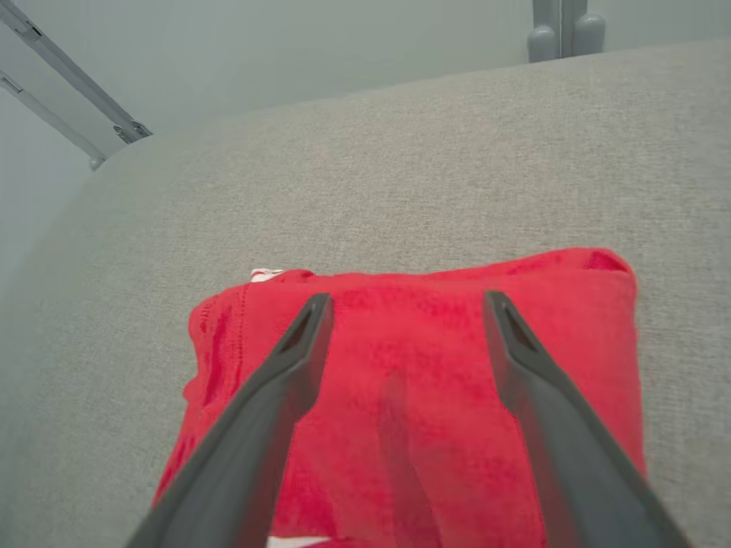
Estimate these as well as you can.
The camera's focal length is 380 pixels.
Operator: I wonder if the spot at (x=87, y=279) is further away from the camera than the spot at (x=486, y=50). Answer in JSON.
Robot: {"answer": false}
Operator: quick q: the spot at (x=576, y=106) under 0.4 m from the cam? Answer in JSON.
Robot: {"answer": true}
Operator: which one closer to camera, the spot at (x=419, y=55) or the spot at (x=489, y=305)? Answer in JSON.
Robot: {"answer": "spot at (x=489, y=305)"}
Operator: From the spot at (x=489, y=305), how far is the spot at (x=597, y=235)? Use metres. Answer in JSON.
Robot: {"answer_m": 0.13}
Operator: Distance of the spot at (x=30, y=478) from the lens? Use metres. Answer in JSON.
Robot: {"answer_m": 0.29}
Operator: Measure how far the spot at (x=419, y=55) and the spot at (x=576, y=106) are from each other. Use metres. Answer in JSON.
Robot: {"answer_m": 0.45}
Operator: Estimate the camera's range to the spot at (x=597, y=235). Use metres. Answer in JSON.
Robot: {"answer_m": 0.19}
